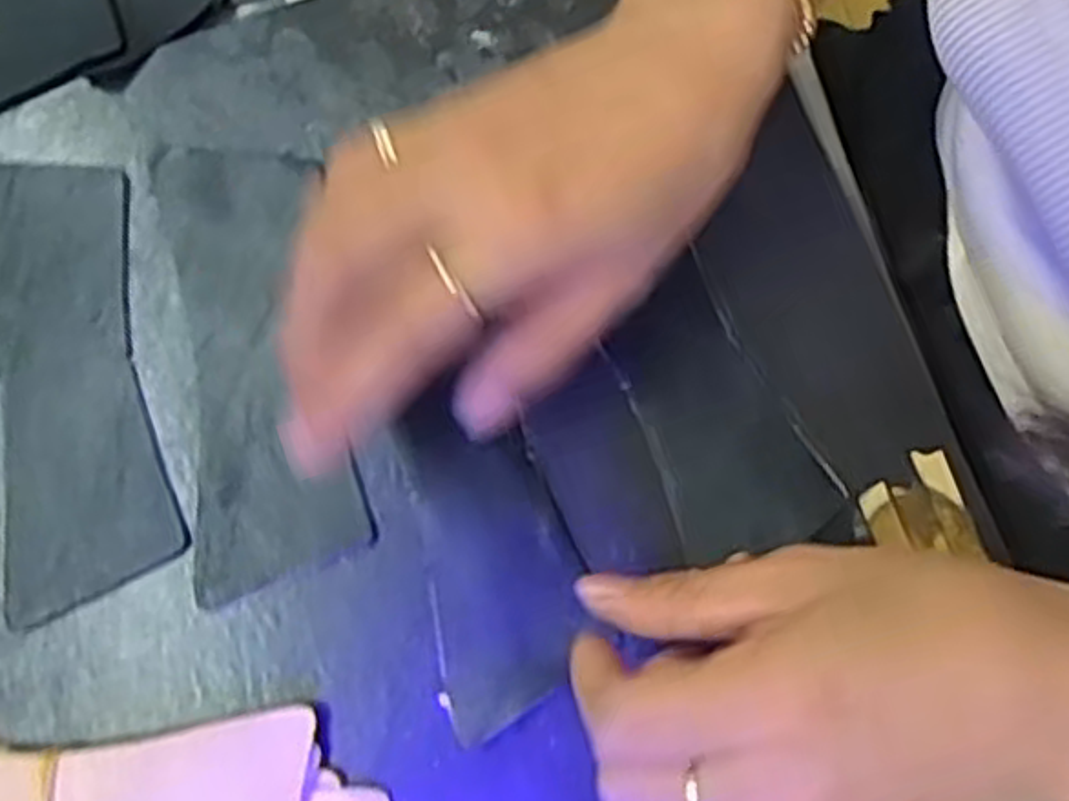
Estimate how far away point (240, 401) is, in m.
0.356
